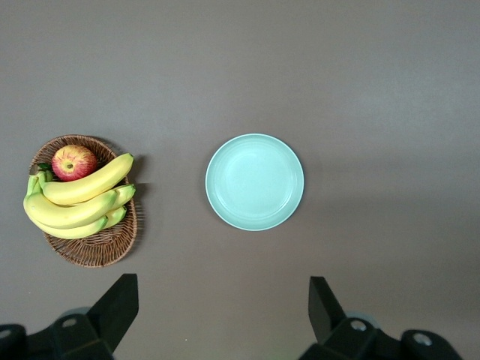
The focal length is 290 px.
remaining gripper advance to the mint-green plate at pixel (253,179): 446 mm
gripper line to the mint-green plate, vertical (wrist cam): up: 31 mm
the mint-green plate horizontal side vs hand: right
